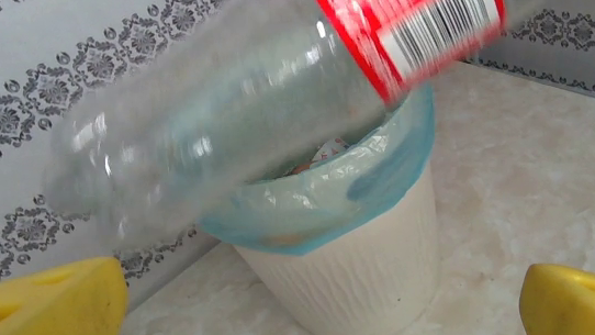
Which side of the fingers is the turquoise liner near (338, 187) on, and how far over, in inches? Right by 0.5 in.
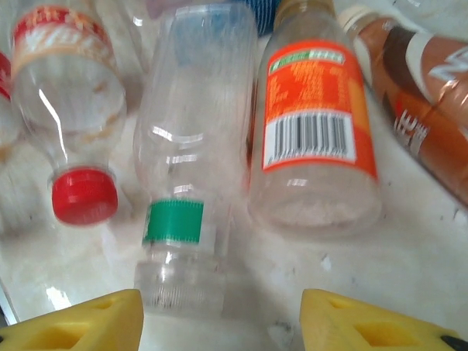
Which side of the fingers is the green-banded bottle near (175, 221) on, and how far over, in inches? Left by 0.8 in.
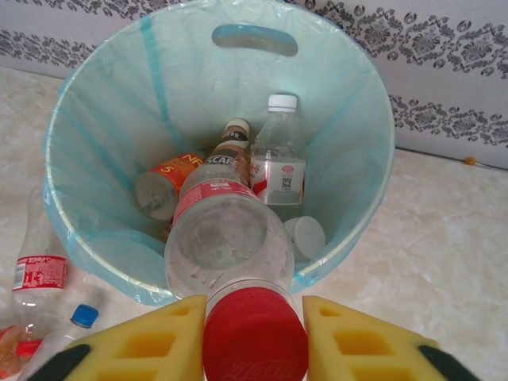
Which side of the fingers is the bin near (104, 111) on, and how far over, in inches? Left by 5.4 in.
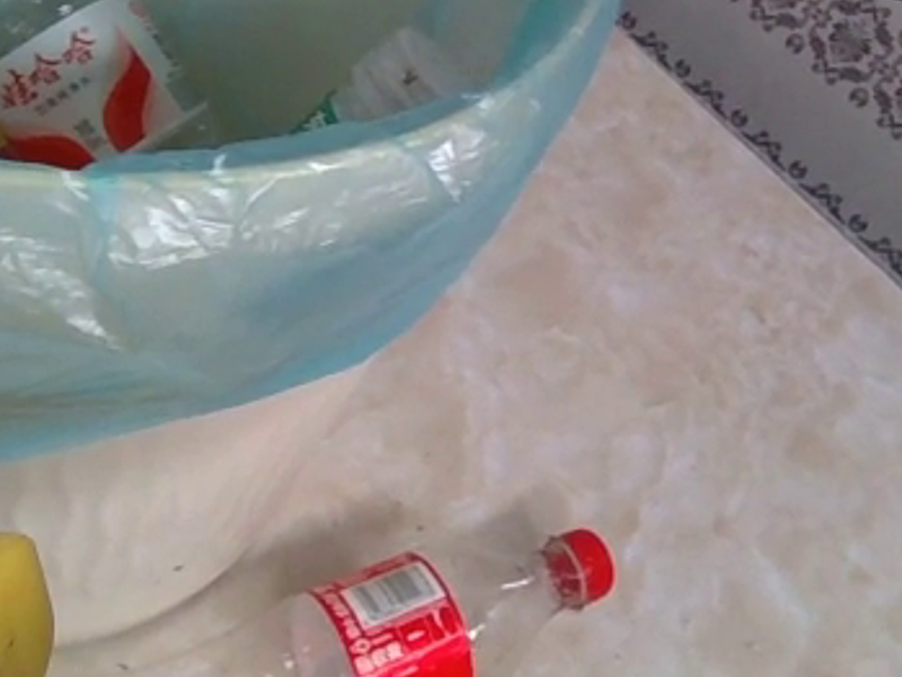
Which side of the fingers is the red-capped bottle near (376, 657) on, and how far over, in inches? Left by 1.4 in.
